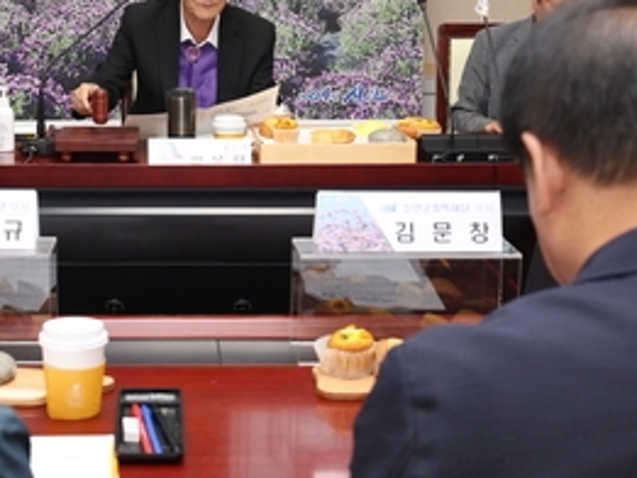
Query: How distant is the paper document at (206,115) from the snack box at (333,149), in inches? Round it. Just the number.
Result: 24
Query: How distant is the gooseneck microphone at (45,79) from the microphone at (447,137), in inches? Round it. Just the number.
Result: 40
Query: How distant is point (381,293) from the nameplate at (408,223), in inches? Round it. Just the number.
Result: 6
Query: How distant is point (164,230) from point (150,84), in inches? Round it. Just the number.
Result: 50
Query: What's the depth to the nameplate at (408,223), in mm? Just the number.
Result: 2825
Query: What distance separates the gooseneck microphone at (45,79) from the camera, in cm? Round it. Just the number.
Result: 405
